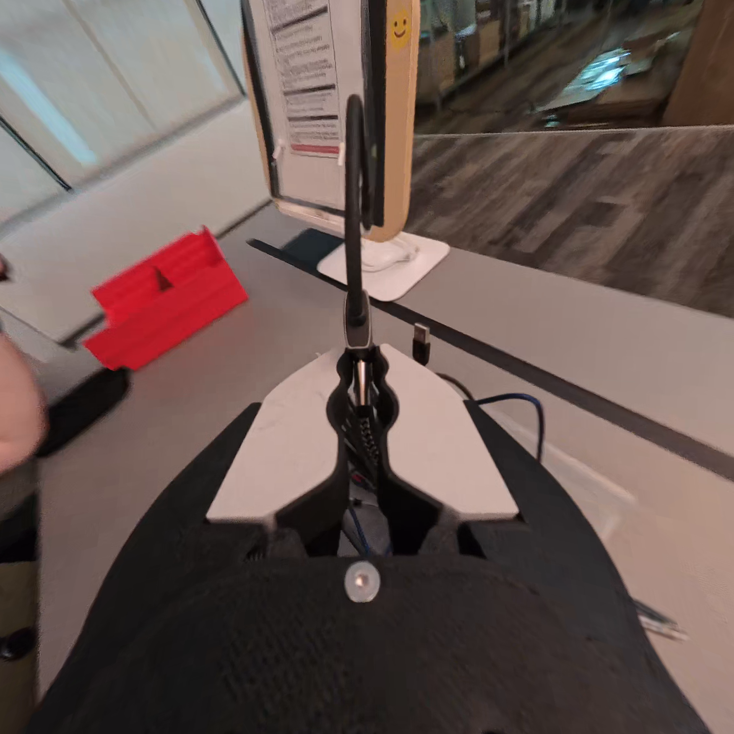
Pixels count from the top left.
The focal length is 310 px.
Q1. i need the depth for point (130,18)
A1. around 204.6 centimetres

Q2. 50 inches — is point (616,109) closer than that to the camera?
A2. no

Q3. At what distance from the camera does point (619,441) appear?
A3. around 28.8 centimetres

